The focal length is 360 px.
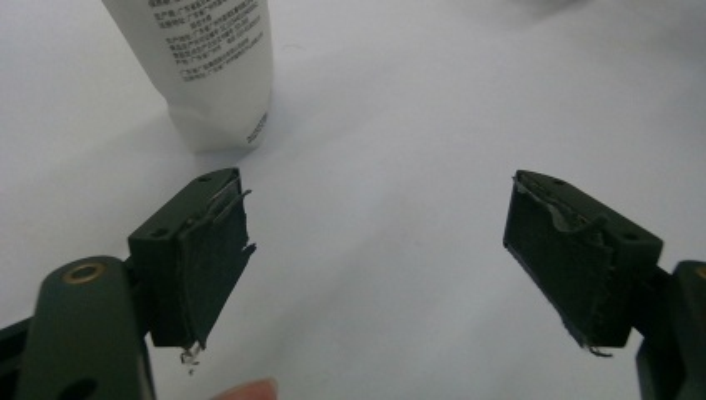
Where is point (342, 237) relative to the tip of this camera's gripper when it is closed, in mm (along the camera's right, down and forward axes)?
(-10, 22, 62)

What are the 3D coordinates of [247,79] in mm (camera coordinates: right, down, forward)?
(-49, -56, 167)

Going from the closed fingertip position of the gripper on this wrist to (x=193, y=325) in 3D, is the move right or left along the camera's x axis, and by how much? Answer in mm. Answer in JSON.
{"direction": "left", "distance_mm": 37}

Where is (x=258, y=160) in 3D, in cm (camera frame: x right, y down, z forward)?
(-5.0, -2.1, 19.0)

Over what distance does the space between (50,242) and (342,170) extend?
0.135 meters

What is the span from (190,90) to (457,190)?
5.33 inches

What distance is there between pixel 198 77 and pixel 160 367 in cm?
11.2

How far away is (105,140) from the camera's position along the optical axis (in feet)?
0.617

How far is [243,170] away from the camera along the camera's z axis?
186 mm

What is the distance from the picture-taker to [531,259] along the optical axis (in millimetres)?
96

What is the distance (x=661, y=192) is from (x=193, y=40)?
0.829ft

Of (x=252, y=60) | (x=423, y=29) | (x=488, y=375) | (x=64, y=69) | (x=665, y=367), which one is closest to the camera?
(x=665, y=367)

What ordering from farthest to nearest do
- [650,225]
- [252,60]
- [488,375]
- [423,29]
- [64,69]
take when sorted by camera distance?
[423,29], [64,69], [650,225], [252,60], [488,375]

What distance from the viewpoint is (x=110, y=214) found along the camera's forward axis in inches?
6.50

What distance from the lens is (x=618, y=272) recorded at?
0.233 feet

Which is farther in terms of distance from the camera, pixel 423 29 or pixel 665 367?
pixel 423 29

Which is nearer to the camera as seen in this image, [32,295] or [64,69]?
[32,295]

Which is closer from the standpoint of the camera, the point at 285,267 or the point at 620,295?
the point at 620,295

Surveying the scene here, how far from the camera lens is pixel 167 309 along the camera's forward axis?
72 mm

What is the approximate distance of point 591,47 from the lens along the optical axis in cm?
28.2

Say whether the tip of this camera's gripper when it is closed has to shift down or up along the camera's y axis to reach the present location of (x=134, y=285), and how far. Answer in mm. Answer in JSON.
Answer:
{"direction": "down", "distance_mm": 21}

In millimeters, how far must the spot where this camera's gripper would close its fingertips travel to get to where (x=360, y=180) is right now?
82

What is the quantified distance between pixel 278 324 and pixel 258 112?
4.14 inches

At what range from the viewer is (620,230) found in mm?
74

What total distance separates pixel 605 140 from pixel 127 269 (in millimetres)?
259

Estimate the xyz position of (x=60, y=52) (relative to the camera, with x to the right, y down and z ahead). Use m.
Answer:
(-0.181, -0.092, 0.222)

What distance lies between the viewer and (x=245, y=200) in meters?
0.176
